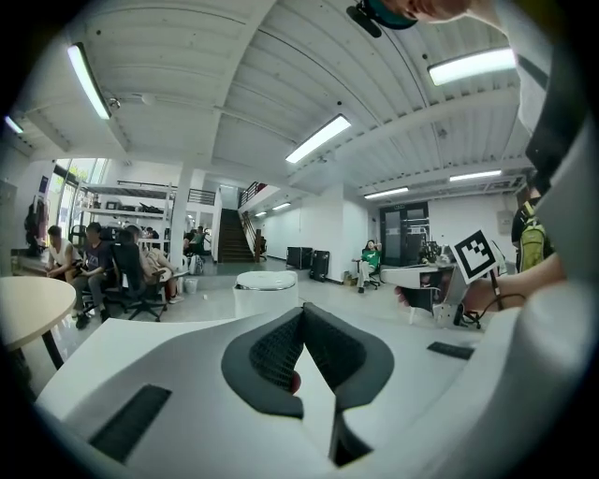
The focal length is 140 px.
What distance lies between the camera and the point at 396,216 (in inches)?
168.05

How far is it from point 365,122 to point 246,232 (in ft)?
14.895

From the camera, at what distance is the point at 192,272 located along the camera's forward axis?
235.4 centimetres

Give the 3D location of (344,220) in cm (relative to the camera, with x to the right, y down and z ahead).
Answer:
(114.1, -53.7, 346.3)

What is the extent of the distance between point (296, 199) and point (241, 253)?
263.1 cm

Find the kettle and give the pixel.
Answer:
(264, 291)

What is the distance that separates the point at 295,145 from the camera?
2.115 m

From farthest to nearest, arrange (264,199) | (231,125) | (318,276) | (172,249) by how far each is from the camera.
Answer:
(264,199) → (318,276) → (172,249) → (231,125)

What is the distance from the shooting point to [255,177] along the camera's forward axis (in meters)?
2.933

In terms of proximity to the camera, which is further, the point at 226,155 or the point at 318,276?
the point at 318,276

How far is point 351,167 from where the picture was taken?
2671 mm

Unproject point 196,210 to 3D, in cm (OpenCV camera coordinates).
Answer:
(-402.3, -118.5, 469.1)

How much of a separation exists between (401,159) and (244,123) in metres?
2.745

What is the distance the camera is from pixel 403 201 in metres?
3.721

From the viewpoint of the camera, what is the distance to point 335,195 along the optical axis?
357.7 centimetres

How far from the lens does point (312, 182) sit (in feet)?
11.583

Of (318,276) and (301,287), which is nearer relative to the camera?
(301,287)

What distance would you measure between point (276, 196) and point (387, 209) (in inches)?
152.45
